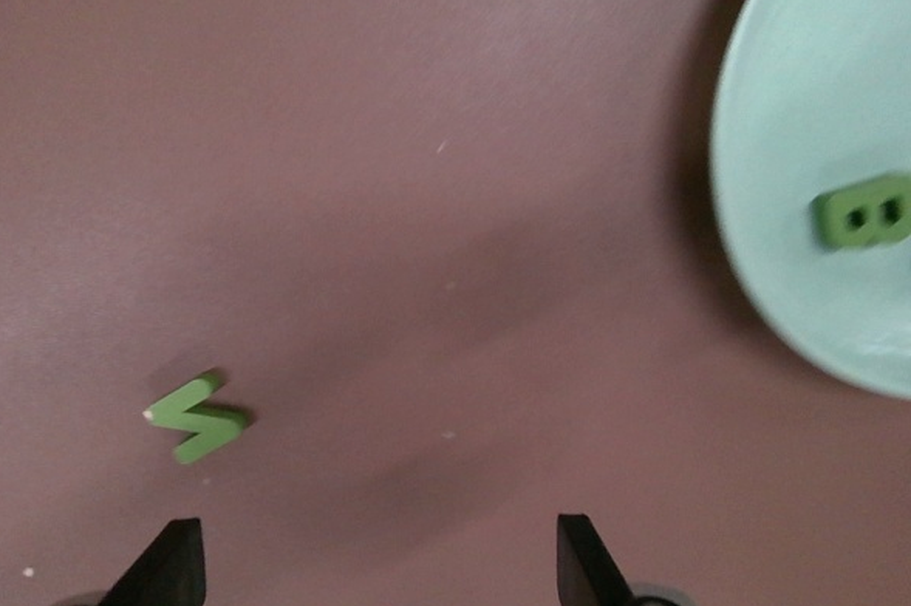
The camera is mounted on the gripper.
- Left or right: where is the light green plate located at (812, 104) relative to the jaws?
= right
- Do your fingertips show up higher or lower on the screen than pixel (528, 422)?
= lower
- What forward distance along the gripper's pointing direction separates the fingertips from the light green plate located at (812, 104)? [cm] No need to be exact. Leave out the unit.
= 6
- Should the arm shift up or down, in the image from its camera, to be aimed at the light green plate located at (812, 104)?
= up
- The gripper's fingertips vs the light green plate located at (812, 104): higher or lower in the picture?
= lower
